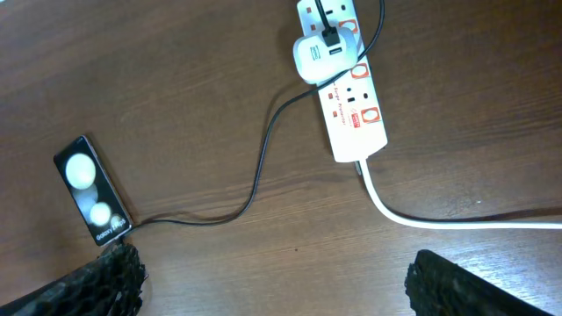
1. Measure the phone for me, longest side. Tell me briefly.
Along its longest axis, the phone measures 16.5cm.
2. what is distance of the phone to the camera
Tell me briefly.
The range from the camera to the phone is 43.9cm.
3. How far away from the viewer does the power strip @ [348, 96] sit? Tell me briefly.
Relative to the camera, the power strip @ [348, 96] sits at a depth of 33.9cm.
